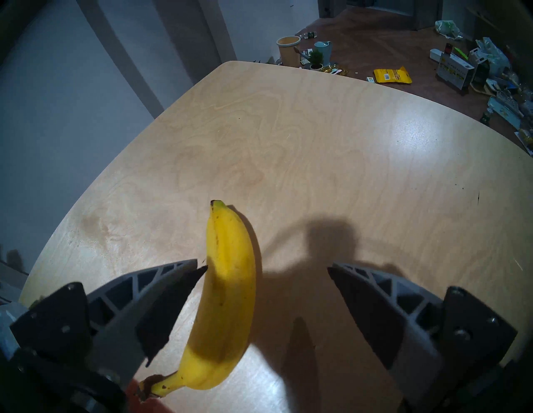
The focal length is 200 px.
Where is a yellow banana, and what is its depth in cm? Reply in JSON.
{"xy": [228, 303], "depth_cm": 11.6}
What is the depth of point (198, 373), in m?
0.103
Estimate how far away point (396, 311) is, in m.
0.061
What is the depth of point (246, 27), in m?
1.341
